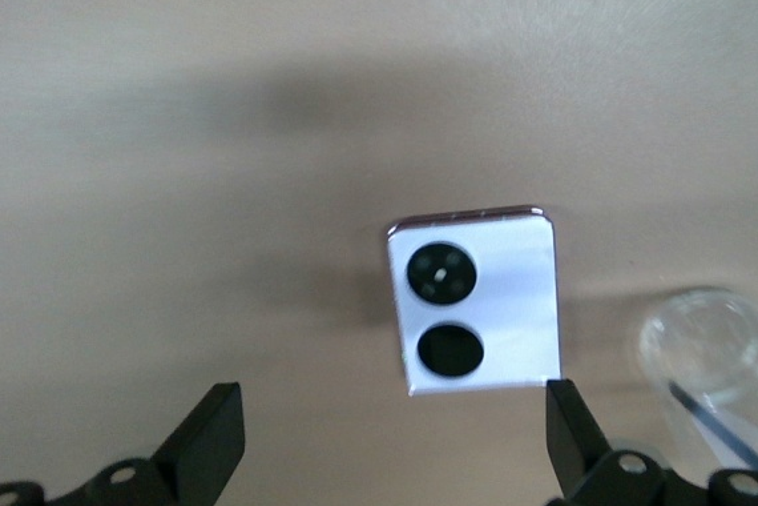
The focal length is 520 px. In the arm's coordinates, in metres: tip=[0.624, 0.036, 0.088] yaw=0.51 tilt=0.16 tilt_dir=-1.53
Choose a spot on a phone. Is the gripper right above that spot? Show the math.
Phone: at (471, 272)
Spot straight below the gripper: (417, 279)
Offset right in the picture ≈ 0.026 m
Offset up in the picture ≈ 0.003 m
Picture right, in the arm's axes = (cos(yaw), sin(yaw)) = (cos(0.51), sin(0.51)) = (0.873, 0.488)
Picture up, in the arm's axes = (-sin(yaw), cos(yaw)) = (-0.488, 0.873)
Move = offset right * picture right + offset up * picture up = 0.026 * (0.873, 0.488) + 0.003 * (-0.488, 0.873) = (0.021, 0.015) m
Goal = tip + move = (0.624, 0.036) + (0.021, 0.015) = (0.645, 0.051) m
Length of the move = sqrt(0.021^2 + 0.015^2) = 0.026 m
Lined up (within 0.02 m)? 0.026 >= 0.02, so no
